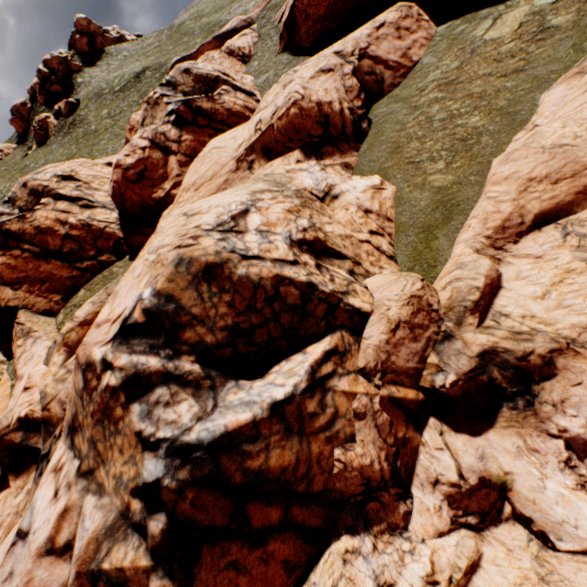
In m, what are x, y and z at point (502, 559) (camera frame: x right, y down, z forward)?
(4.63, 5.90, 6.52)

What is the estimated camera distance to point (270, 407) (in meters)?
6.72

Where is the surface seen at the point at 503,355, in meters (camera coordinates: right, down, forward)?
(5.23, 1.55, 7.33)

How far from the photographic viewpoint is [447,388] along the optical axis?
7.43 m

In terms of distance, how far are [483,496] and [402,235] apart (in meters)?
9.20

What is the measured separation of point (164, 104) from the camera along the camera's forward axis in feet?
77.0

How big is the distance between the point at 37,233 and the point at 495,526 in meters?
31.8

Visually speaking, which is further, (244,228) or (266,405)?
(244,228)

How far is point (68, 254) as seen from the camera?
23.4 metres

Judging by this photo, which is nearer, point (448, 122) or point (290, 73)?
point (448, 122)

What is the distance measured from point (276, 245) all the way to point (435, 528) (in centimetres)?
813

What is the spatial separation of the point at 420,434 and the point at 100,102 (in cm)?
6825

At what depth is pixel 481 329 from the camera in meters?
7.85

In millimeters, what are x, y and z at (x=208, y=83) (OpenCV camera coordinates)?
(-7218, -17829, 24969)

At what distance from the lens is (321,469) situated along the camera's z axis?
6809mm

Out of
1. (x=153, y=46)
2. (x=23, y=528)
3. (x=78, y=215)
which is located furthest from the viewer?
(x=153, y=46)

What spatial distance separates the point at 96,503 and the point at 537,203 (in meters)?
14.1

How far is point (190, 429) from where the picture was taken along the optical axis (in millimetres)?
6473

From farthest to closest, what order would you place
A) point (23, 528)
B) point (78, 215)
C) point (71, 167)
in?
point (71, 167) > point (78, 215) > point (23, 528)

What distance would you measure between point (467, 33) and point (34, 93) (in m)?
80.4

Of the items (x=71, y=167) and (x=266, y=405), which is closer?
(x=266, y=405)

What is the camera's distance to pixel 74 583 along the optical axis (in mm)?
6129

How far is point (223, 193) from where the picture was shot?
12281mm
